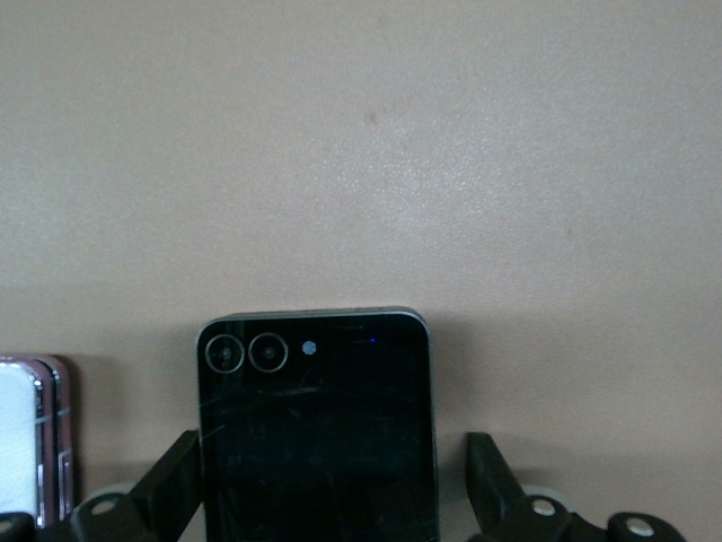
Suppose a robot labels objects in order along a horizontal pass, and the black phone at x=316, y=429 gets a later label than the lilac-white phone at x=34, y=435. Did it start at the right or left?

left

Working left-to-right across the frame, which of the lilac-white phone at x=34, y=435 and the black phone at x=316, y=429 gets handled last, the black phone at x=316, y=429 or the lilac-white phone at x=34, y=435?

the black phone

